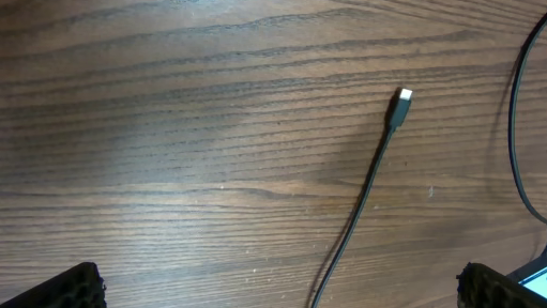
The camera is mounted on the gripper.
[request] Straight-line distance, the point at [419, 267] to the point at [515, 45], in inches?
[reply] 8.9
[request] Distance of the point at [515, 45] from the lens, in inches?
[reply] 10.5
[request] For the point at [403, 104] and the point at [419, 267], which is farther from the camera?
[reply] point at [419, 267]
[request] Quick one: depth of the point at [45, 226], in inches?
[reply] 8.1
